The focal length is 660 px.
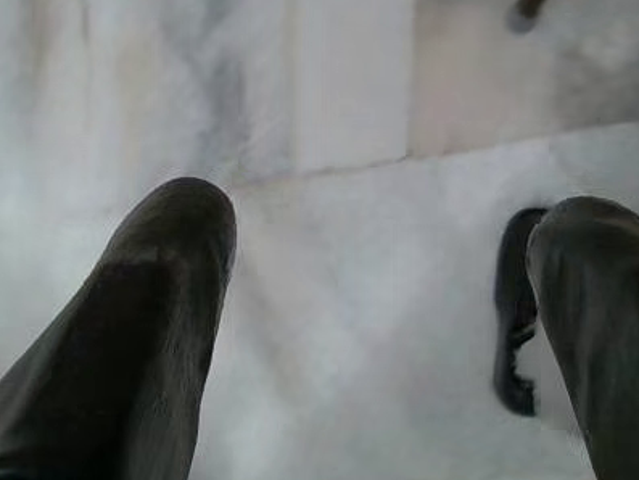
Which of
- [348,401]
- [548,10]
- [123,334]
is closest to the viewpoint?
[123,334]

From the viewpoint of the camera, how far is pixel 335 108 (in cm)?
65.6

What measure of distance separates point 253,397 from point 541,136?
399 millimetres

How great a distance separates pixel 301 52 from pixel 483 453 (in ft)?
1.462

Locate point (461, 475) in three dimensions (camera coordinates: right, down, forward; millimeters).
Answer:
(143, 238, 671)

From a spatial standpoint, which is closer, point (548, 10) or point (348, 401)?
point (548, 10)

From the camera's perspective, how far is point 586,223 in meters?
0.089

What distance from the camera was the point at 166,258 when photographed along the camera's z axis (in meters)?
0.076

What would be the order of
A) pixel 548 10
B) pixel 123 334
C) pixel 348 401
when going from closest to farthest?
pixel 123 334, pixel 548 10, pixel 348 401

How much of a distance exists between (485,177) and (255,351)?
0.299m

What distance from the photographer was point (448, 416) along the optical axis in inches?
26.31

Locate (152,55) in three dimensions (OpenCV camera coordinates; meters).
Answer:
(-0.178, -0.196, 0.685)

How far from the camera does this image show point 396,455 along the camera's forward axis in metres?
0.682

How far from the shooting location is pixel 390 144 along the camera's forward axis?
649 millimetres

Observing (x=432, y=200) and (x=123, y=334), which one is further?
(x=432, y=200)

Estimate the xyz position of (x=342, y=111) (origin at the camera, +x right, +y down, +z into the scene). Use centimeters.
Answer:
(2.2, -13.0, 65.5)

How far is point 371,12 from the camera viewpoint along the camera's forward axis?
639mm

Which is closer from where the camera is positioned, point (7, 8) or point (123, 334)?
point (123, 334)

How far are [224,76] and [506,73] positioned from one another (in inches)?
11.27

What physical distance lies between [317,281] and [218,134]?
185 millimetres

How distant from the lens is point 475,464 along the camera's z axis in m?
0.667

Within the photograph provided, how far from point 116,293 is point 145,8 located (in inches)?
26.77

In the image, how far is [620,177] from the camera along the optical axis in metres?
0.611
